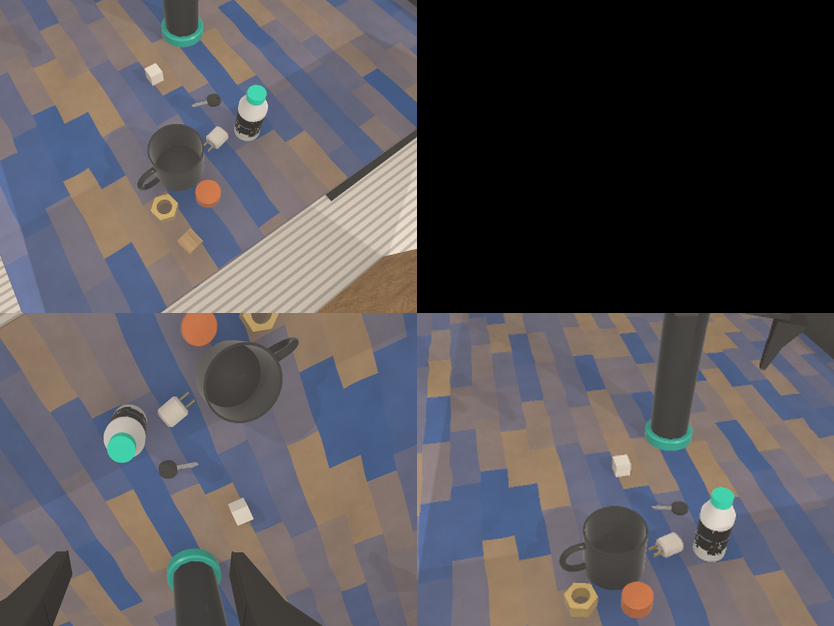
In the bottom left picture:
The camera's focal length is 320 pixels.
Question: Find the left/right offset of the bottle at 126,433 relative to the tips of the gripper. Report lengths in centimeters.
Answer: 4.0 left

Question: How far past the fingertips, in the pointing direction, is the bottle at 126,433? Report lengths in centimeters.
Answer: 21.7

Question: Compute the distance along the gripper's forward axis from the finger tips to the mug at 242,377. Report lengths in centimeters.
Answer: 32.4

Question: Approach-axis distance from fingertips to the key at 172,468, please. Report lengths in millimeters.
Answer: 314

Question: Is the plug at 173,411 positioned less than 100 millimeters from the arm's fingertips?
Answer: No

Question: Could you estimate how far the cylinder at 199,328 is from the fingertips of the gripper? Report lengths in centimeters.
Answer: 31.8

